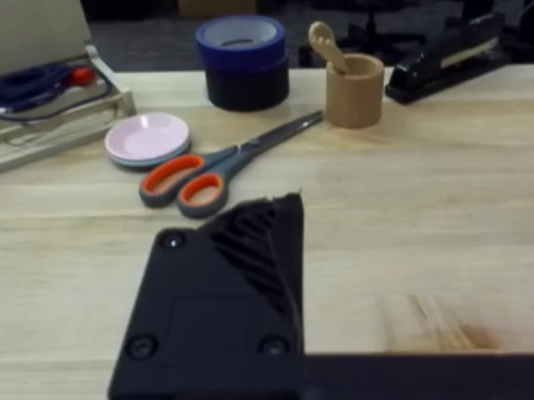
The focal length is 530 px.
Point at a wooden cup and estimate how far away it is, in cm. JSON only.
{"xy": [355, 88], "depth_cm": 52.2}
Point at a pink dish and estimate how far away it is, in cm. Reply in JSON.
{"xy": [148, 135], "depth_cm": 53.0}
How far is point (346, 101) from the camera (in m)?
0.533
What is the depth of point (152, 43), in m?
2.845
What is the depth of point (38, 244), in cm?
41.9
